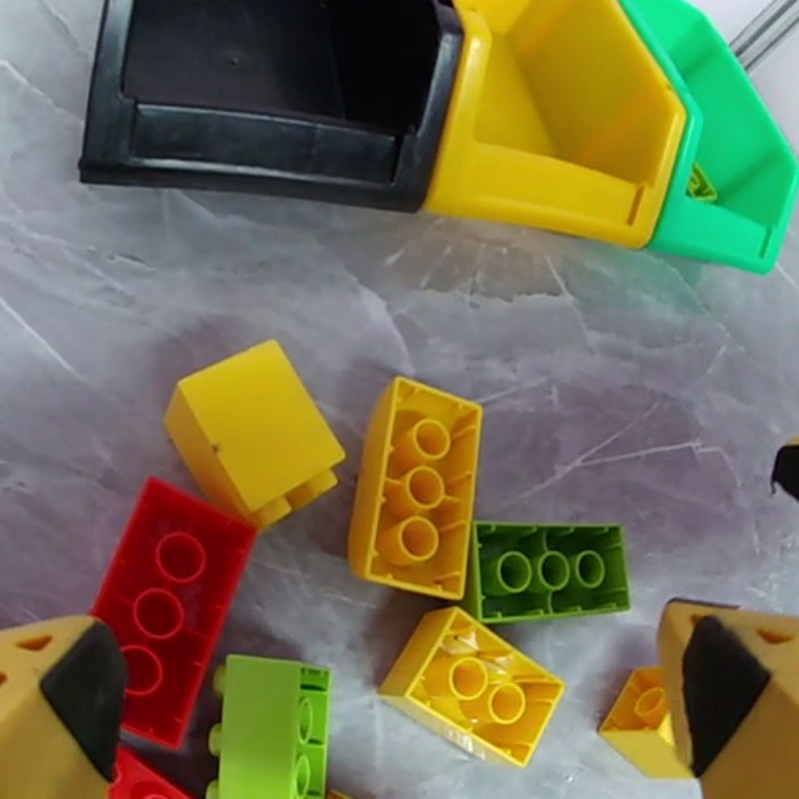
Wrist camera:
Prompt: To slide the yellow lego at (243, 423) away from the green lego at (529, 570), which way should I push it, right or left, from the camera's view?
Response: Left

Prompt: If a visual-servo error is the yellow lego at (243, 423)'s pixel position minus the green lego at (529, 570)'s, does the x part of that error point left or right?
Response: Left

